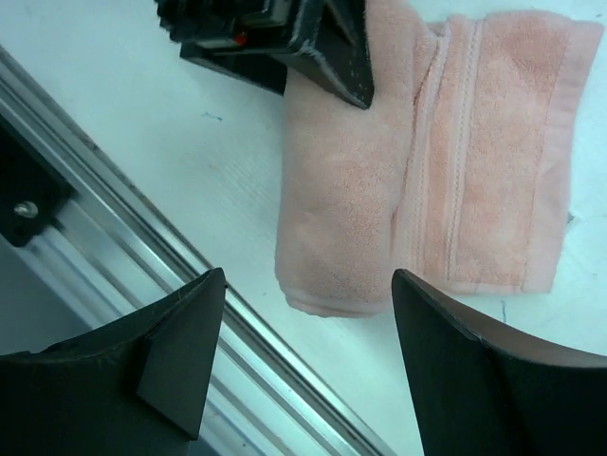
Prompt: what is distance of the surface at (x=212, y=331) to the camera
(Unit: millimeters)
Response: Roughly 130 millimeters from the viewpoint.

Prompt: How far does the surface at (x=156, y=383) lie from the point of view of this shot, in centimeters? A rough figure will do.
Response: That's 8 centimeters.

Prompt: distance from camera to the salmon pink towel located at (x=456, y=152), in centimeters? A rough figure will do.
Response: About 25 centimeters.

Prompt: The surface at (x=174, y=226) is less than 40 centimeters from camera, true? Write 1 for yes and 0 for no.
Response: 1

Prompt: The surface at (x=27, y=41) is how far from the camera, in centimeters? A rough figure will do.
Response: 29 centimeters or so.

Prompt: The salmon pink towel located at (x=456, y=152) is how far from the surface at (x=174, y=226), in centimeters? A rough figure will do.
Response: About 22 centimeters.

